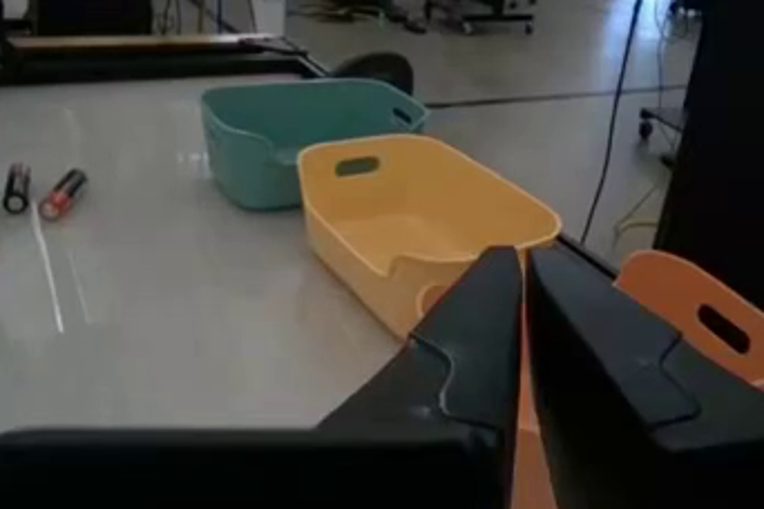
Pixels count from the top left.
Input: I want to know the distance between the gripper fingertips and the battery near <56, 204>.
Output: about 42.1 cm
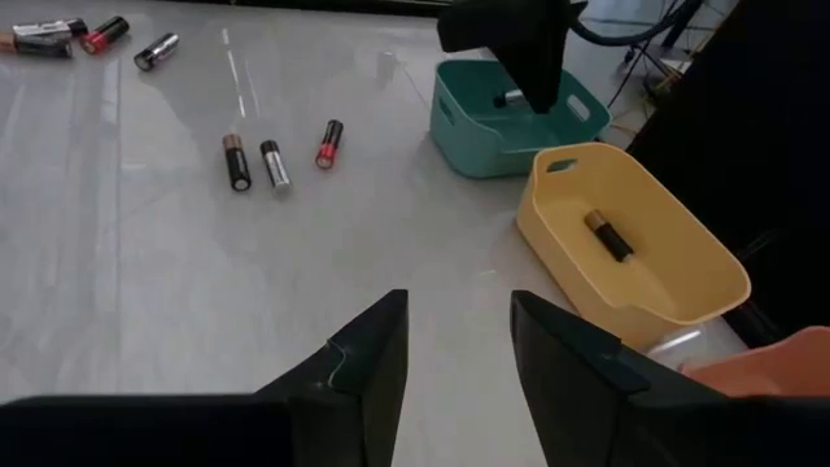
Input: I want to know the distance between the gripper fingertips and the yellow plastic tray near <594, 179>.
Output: about 29.5 cm
